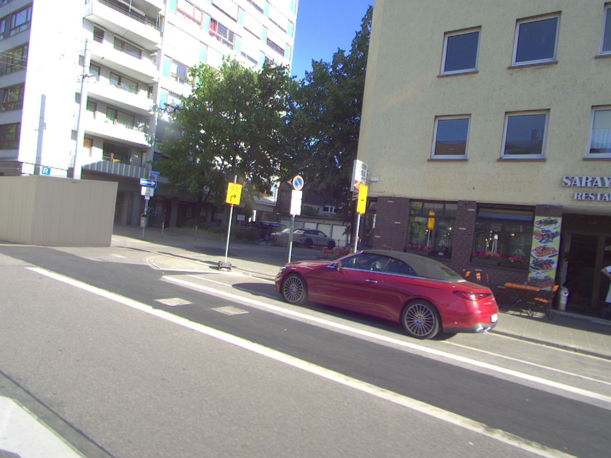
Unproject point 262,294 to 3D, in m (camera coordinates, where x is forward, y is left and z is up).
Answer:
(9.00, 1.01, -1.50)

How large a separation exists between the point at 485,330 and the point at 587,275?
991 centimetres

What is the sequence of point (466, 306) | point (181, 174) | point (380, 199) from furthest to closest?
point (181, 174) → point (380, 199) → point (466, 306)

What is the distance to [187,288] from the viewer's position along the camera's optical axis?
8.50m

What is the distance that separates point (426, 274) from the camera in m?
6.79

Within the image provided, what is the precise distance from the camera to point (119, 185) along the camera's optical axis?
33.4 meters

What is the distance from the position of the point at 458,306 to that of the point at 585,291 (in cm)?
1025

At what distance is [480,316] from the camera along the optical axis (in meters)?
6.06

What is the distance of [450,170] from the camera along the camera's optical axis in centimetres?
1196

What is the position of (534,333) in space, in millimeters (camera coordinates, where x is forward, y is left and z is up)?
(7933, -5038, -2215)

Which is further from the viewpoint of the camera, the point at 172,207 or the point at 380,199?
the point at 172,207

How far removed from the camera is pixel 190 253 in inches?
673

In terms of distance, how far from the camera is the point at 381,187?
13.4m

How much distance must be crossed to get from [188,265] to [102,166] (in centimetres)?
2195

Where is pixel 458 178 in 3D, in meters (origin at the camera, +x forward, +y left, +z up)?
(11.78, -4.90, 1.54)

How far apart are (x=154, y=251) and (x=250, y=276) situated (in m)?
5.88

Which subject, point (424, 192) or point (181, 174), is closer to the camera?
point (424, 192)

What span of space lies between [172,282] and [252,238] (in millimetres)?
18355

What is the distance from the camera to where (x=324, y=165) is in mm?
19696

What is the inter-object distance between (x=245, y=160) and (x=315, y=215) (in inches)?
1068

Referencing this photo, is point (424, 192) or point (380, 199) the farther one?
point (380, 199)

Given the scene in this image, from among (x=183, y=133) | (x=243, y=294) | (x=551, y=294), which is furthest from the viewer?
(x=183, y=133)

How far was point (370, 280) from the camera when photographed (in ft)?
23.5
